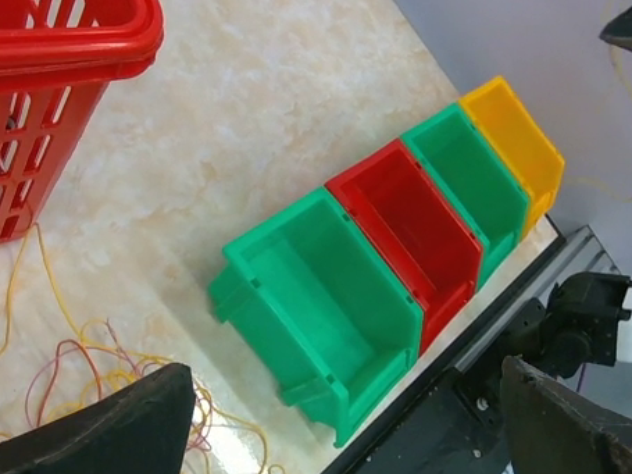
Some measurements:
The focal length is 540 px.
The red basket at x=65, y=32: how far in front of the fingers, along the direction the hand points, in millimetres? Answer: ~122 millimetres
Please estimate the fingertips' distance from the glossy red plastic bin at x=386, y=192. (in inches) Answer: ~18 inches
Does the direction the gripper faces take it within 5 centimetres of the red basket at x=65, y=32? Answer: No
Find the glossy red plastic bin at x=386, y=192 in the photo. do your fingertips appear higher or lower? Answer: Lower
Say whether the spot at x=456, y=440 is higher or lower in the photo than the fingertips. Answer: Lower
